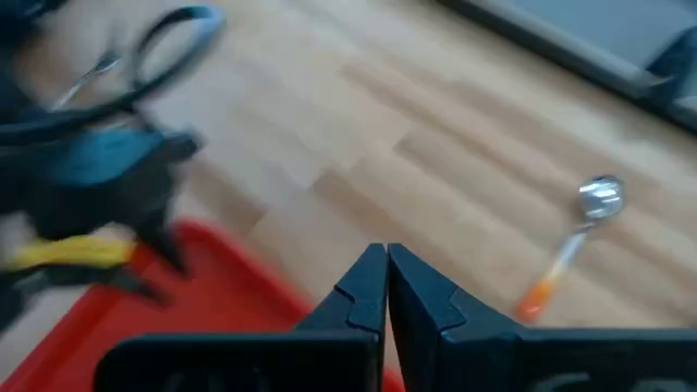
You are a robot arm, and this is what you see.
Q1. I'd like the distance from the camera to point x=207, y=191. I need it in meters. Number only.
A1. 0.389

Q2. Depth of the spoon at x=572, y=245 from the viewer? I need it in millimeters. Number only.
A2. 333

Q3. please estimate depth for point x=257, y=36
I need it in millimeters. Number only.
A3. 448

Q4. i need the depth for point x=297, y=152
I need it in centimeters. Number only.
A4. 39.2

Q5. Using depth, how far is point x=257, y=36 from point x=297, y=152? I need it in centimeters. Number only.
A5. 17.7

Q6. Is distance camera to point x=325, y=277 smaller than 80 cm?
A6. Yes.

